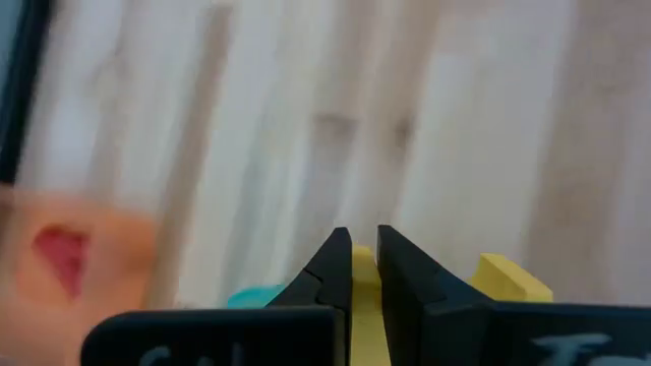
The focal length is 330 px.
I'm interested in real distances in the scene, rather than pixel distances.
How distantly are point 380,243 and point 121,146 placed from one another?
0.317 metres

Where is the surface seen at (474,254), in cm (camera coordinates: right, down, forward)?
(10.2, 4.8, 23.0)

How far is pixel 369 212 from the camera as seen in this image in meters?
0.251

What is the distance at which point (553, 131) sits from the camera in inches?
8.75

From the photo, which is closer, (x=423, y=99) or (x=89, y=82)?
(x=423, y=99)

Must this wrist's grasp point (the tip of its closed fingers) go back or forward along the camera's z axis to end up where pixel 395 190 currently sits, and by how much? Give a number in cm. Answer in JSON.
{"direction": "forward", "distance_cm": 13.8}

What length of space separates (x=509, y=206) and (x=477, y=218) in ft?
0.072

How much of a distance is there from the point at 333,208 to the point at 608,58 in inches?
8.41

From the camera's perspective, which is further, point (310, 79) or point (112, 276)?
point (112, 276)

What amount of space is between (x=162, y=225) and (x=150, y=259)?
3.4 cm

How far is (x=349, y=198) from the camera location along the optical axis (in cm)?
25.6

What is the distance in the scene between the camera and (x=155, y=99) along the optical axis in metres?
0.311

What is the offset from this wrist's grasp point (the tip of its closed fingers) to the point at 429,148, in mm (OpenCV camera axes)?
(64, -47, 133)

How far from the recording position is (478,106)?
236 millimetres

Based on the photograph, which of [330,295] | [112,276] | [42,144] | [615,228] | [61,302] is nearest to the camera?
[330,295]

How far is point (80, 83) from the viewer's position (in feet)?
1.108

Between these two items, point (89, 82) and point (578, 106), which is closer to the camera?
point (578, 106)

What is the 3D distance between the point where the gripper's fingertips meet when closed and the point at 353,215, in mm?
145

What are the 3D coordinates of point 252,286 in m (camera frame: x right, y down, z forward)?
(-0.063, 0.082, 0.272)

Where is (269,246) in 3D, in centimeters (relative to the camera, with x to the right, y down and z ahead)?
(-4.9, 4.9, 27.0)

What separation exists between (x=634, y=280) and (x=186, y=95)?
0.366 metres

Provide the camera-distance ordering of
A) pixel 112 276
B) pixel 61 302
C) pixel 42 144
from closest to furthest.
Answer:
pixel 112 276 < pixel 61 302 < pixel 42 144

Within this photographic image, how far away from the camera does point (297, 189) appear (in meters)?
0.268

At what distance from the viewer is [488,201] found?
230 millimetres

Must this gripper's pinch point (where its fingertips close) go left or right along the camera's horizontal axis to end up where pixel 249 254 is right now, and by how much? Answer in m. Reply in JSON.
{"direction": "left", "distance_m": 0.076}

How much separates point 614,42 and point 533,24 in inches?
2.00

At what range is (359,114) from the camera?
25.8 cm
